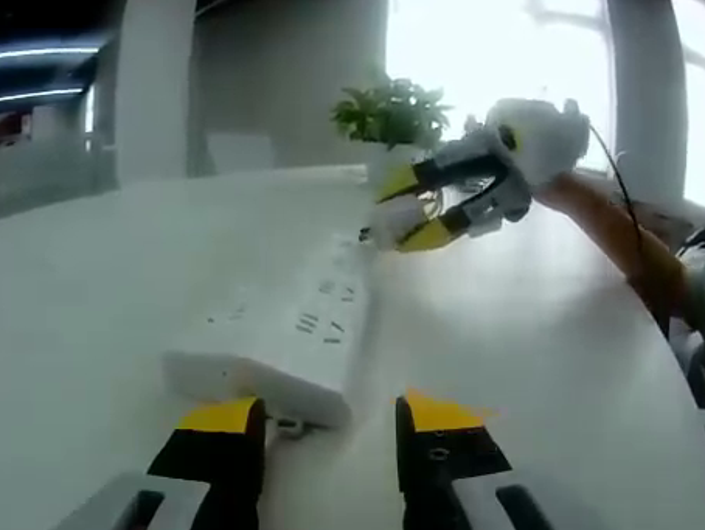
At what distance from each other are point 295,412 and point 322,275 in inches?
4.15

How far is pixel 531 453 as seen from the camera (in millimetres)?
124

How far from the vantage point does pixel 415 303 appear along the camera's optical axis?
26.4cm

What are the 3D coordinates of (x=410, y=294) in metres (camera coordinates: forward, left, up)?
(0.279, -0.050, -0.025)

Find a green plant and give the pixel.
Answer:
[393,111]

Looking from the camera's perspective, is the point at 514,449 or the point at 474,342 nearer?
the point at 514,449

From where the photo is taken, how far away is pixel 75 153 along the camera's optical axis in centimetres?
69.6

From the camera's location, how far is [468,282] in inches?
12.33

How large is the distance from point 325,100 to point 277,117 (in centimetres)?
50.0

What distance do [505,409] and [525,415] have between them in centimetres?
1.3

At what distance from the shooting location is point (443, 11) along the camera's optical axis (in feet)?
5.773

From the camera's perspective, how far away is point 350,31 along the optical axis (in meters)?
2.090

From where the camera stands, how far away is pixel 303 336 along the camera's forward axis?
0.498 ft

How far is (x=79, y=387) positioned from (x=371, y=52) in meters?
2.573

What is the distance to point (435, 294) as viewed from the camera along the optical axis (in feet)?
0.925

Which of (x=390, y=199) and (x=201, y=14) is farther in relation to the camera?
(x=201, y=14)

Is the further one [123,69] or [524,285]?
[123,69]

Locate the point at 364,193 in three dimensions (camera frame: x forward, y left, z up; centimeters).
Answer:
(74.6, -2.8, 16.4)
